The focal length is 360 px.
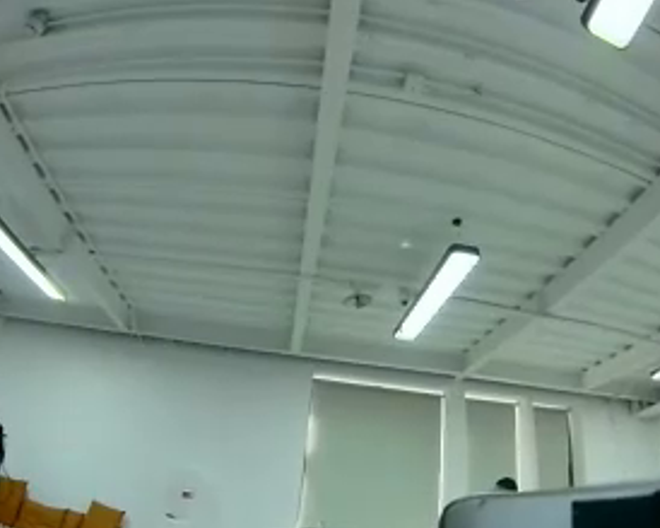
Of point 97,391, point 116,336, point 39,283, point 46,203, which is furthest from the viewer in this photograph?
point 116,336

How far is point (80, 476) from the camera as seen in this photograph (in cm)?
253.0

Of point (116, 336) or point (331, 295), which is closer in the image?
point (331, 295)

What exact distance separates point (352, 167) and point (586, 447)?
13.740ft

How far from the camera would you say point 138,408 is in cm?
305.2

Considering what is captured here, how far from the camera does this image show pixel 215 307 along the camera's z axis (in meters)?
3.289

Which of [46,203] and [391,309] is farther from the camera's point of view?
[391,309]

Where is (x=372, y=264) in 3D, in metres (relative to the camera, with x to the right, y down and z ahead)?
(0.298, -0.003, 2.594)

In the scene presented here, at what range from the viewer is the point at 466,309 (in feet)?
9.822

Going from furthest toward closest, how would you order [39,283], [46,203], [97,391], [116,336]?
[116,336], [97,391], [39,283], [46,203]

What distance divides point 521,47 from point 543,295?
75.28 inches

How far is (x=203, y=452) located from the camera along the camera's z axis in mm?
2927

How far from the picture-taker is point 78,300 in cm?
331.7

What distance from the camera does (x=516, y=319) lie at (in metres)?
2.947

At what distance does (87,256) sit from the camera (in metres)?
2.596

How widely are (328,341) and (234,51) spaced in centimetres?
275.7

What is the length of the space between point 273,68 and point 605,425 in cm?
507.3

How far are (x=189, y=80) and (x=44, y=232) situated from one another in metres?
1.527

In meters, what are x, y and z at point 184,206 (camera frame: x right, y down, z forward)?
(-0.910, -0.392, 2.213)

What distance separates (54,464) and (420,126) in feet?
13.308

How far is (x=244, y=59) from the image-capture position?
1485mm

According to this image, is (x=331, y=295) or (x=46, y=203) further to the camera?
(x=331, y=295)

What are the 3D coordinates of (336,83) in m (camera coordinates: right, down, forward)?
(0.035, -0.732, 1.453)
